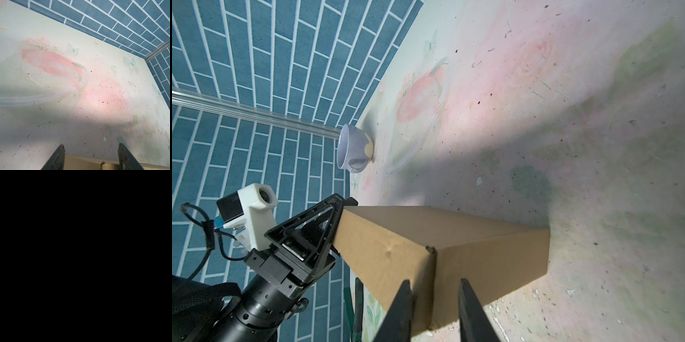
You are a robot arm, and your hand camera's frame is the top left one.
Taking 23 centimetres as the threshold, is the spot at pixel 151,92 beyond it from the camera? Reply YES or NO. YES
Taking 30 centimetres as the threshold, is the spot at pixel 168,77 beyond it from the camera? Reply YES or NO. YES
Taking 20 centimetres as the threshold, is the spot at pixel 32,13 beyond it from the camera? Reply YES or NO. YES
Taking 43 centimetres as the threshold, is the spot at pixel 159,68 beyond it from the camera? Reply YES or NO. YES
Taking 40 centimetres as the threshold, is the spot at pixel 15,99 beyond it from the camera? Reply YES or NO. NO
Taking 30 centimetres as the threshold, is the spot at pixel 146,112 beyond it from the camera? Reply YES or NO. YES
